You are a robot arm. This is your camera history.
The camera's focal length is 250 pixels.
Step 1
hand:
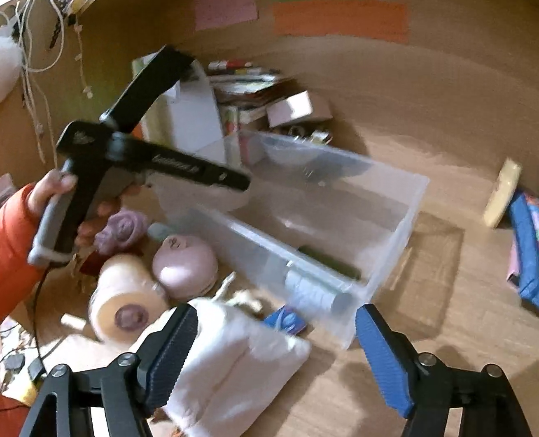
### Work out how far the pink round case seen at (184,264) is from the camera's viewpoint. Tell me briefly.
Depth: 20.8 centimetres.

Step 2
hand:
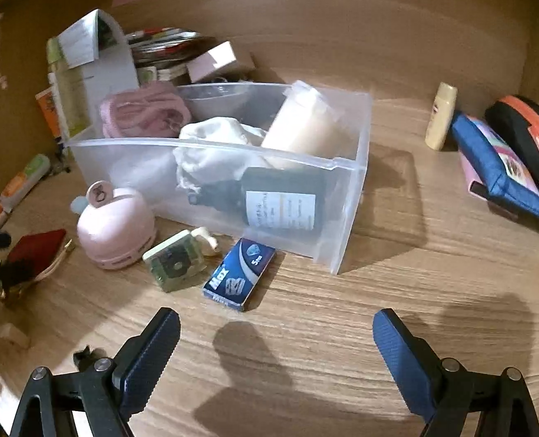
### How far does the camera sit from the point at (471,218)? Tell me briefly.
19.6 centimetres, roughly.

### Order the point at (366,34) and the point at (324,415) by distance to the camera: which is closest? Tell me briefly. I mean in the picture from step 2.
The point at (324,415) is closer.

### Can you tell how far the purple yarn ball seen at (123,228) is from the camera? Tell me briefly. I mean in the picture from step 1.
Its depth is about 27.7 centimetres.

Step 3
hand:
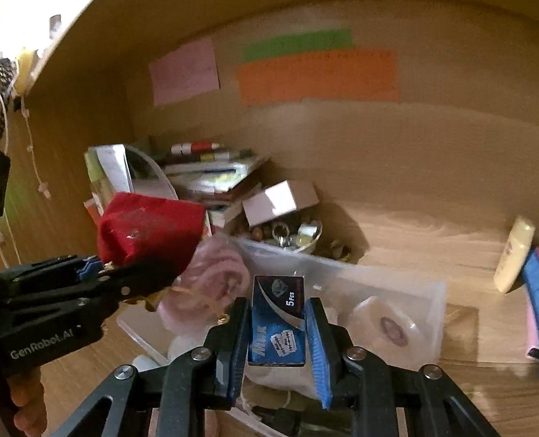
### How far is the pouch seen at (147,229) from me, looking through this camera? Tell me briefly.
Estimated at 15.6 centimetres.

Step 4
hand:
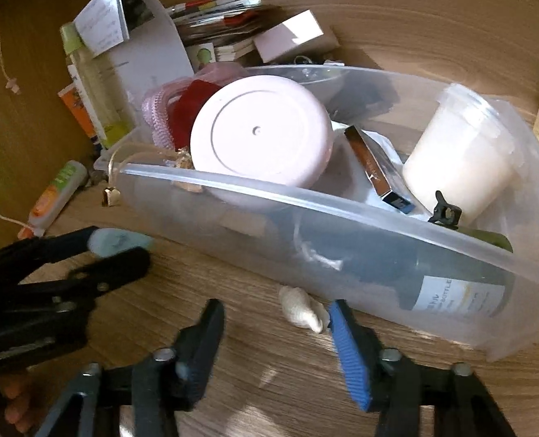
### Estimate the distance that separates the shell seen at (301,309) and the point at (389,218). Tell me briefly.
About 6.8 centimetres, straight-line.

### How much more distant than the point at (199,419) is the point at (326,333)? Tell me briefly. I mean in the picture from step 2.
Around 3.5 centimetres, I think.

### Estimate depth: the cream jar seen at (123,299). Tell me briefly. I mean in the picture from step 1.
The depth is 15.4 centimetres.

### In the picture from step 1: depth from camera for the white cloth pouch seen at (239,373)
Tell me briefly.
13.3 centimetres from the camera.

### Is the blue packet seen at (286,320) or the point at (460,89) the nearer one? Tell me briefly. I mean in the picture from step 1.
That would be the blue packet seen at (286,320).

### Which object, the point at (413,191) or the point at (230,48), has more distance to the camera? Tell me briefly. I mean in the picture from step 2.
I'd go with the point at (230,48).

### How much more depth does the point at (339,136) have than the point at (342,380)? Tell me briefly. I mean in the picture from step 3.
The point at (339,136) is farther by 23.2 centimetres.

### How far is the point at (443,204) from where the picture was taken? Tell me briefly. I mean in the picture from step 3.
Somewhere near 26.4 centimetres.

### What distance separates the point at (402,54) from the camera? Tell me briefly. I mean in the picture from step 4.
Somewhere near 22.6 centimetres.

